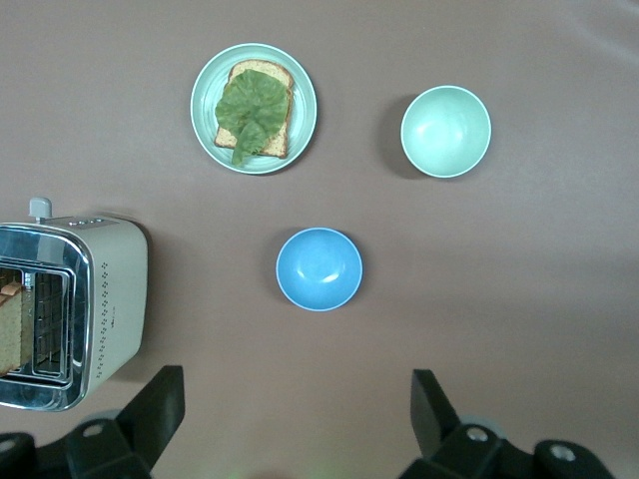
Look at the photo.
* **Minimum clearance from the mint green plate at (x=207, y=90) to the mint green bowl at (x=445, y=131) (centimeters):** 13.1
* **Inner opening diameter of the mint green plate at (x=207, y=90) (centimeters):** 18.9
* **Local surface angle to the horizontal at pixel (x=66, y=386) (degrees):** 2
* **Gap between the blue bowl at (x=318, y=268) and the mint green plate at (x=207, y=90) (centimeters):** 10.5
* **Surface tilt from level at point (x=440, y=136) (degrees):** 3
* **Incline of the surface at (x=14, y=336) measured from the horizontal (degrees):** 82
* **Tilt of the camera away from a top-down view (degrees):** 7
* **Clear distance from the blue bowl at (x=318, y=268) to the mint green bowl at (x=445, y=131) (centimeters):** 15.5
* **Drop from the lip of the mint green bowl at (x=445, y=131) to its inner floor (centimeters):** 4.3
